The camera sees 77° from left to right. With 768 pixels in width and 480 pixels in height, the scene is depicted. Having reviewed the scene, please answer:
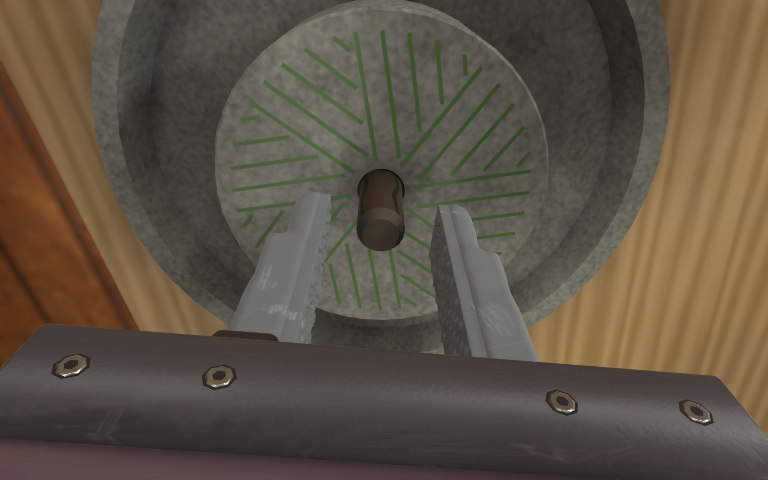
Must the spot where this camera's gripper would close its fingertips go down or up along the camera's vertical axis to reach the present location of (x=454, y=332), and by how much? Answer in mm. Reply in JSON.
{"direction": "down", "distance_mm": 27}

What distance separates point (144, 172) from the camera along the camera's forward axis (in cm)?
22.2

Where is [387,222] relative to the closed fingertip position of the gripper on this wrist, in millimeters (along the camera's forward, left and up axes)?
(-9, -2, 0)

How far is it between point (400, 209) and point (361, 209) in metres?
0.01

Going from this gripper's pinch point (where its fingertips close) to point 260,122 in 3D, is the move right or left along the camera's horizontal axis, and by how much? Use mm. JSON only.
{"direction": "left", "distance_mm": 44}

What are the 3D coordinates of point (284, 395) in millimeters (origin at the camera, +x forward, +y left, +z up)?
(68, 14, -22)

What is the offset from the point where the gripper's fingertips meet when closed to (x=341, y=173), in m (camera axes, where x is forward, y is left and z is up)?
(0.020, 0.015, 0.020)

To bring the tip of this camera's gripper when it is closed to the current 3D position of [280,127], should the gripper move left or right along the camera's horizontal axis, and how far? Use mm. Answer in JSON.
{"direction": "left", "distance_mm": 37}

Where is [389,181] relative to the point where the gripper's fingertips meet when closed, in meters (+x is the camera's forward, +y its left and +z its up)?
(0.014, -0.003, 0.016)

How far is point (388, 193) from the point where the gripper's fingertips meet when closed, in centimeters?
1.2

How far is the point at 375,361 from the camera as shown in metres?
0.07

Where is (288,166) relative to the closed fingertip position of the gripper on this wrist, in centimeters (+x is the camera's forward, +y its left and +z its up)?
(1.9, 3.6, 2.3)

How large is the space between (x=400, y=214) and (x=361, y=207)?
0.01m

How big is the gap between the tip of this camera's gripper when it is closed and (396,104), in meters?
0.04

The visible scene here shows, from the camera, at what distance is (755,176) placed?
266 millimetres

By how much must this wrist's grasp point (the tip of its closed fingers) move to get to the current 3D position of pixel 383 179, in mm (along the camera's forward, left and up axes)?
(14, -1, 17)

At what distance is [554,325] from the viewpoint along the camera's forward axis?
0.32 meters

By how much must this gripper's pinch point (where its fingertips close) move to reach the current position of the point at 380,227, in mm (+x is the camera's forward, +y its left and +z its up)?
(-8, 0, -1)

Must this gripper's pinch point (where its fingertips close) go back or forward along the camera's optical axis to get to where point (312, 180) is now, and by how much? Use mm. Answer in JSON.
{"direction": "forward", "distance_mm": 21}

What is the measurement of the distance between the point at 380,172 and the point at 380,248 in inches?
1.45
